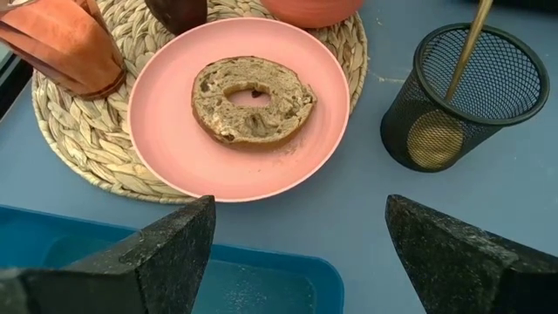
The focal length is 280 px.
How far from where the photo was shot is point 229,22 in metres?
0.29

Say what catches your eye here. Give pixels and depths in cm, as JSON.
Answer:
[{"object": "bagel", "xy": [253, 98], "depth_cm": 27.9}]

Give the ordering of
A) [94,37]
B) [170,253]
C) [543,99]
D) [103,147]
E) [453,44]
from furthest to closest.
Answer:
[103,147] → [94,37] → [453,44] → [543,99] → [170,253]

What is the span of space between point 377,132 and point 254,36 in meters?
0.16

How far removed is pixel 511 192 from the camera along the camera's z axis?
10.18 inches

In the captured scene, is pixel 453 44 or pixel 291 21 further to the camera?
pixel 291 21

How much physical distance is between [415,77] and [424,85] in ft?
0.04

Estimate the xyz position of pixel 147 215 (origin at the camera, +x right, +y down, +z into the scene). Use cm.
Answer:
(-11.9, 5.0, 25.1)

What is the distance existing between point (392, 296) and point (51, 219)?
0.26m

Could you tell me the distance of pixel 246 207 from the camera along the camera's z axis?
25.6 cm

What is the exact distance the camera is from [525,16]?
1.136 ft

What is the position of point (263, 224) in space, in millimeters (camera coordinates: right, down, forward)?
(-15, 57, 249)

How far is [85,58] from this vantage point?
0.798 feet

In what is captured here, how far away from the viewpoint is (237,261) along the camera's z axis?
0.744 ft

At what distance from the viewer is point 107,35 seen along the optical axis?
0.839ft

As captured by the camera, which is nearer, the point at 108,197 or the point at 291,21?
the point at 108,197

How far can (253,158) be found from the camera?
25.5 centimetres

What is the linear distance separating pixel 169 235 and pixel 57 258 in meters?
0.24
